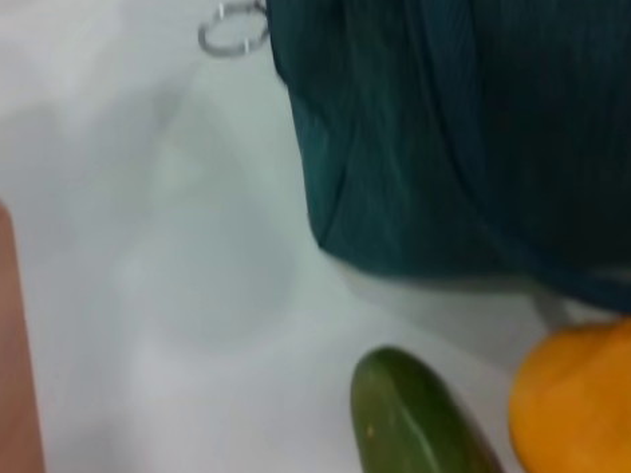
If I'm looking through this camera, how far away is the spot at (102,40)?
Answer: roughly 50.1 cm
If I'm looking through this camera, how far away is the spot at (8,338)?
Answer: roughly 128.6 cm
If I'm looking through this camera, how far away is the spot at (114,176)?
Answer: roughly 43.2 cm
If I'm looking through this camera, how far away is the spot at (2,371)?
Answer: roughly 125.5 cm
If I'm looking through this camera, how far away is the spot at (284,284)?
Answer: roughly 37.7 cm
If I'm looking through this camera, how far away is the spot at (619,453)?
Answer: roughly 24.5 cm
